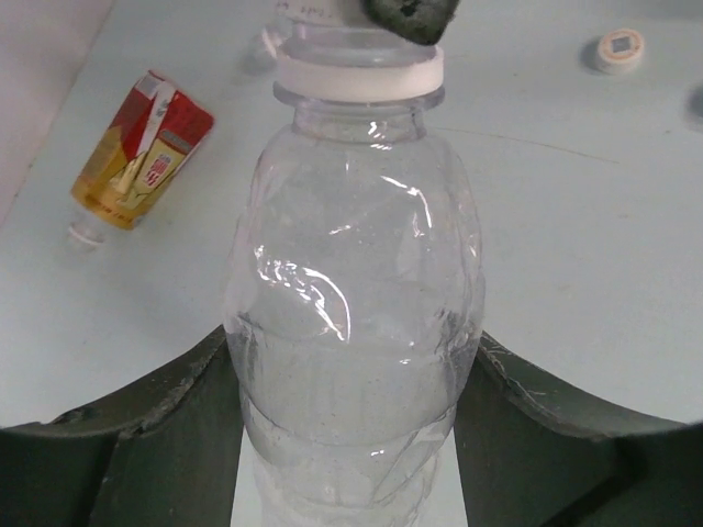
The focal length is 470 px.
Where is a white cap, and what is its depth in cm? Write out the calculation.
Location: (621, 44)
Opposite edges: (620, 30), (620, 73)
Size in the image = 73 - 30 = 43 px
True size ≈ 3.1 cm
Distance = focal length · true size / size in the image = 470 · 3.1 / 43 = 33.9 cm
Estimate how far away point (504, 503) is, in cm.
8.6
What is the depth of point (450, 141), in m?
0.37
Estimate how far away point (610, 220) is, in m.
0.32
